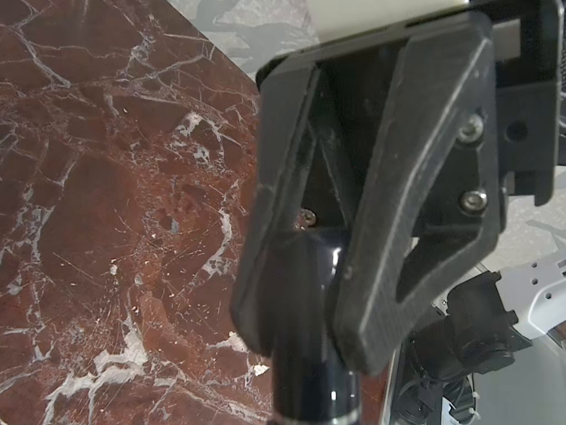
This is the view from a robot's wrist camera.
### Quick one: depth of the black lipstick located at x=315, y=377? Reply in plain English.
0.075m or so.

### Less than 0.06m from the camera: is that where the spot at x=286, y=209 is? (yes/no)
No

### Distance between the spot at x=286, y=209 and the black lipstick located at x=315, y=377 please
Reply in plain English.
Around 0.039m.

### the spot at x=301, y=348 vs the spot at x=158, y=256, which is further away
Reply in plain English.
Farther: the spot at x=158, y=256

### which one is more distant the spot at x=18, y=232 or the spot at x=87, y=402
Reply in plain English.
It's the spot at x=18, y=232.

